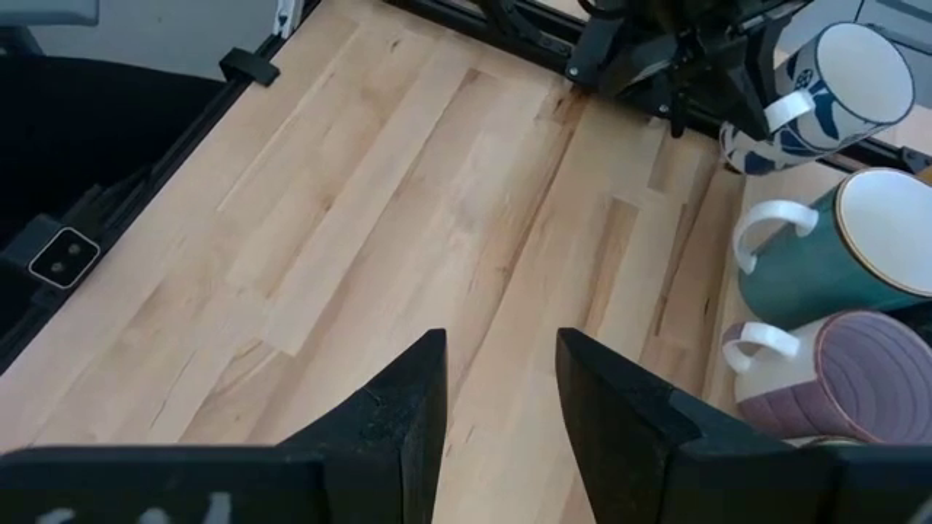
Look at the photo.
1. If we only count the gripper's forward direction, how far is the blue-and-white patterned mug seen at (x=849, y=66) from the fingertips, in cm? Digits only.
27.3
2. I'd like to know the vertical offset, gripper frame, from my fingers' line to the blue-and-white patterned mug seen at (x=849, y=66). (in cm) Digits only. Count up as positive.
7.1
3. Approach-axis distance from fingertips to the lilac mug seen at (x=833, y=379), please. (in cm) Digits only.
14.3
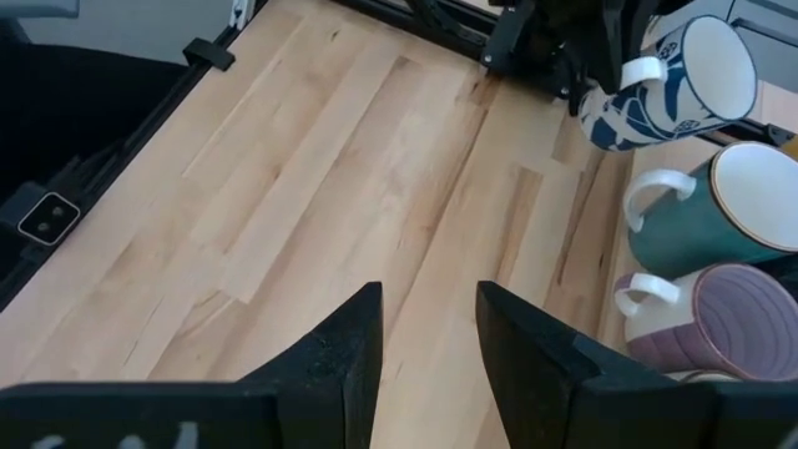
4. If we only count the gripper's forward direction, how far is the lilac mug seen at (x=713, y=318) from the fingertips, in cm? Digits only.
14.7
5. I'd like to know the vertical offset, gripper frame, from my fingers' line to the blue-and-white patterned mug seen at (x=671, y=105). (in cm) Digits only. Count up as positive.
3.5
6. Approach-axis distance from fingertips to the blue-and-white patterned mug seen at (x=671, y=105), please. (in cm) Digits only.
22.2
